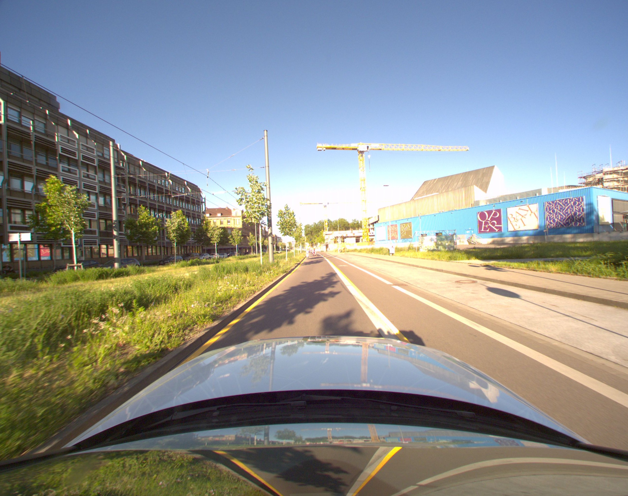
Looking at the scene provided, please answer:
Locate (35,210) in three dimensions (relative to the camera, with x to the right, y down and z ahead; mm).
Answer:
(-34195, -4340, 28427)

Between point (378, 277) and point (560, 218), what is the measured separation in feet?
144

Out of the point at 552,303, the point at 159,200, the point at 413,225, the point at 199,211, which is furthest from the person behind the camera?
the point at 199,211

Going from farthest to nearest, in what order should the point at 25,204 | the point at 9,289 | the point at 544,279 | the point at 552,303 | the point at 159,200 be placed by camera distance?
the point at 159,200 > the point at 25,204 > the point at 9,289 > the point at 544,279 > the point at 552,303

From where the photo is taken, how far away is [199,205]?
223ft

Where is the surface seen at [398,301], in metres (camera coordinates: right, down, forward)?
(2.27, 1.53, 6.69)

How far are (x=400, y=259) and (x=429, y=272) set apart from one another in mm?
7820

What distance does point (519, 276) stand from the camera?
872cm

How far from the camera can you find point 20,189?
2769 cm

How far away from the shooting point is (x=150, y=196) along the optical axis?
169 ft

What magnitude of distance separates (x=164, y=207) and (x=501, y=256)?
60.9 m

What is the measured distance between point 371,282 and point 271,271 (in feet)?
19.0

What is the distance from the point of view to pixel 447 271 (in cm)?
1221

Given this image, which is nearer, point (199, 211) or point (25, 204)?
point (25, 204)

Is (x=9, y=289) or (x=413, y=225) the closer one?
(x=9, y=289)

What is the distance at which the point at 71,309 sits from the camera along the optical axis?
177 inches

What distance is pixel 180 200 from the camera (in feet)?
204

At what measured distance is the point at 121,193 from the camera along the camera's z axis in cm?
3955

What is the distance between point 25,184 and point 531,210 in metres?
72.8

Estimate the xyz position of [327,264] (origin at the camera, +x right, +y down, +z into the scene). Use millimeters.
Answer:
(856, 1629, 22250)

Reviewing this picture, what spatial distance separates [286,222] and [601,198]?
46965 mm

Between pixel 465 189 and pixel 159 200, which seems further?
pixel 465 189

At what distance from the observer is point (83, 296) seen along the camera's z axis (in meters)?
5.50
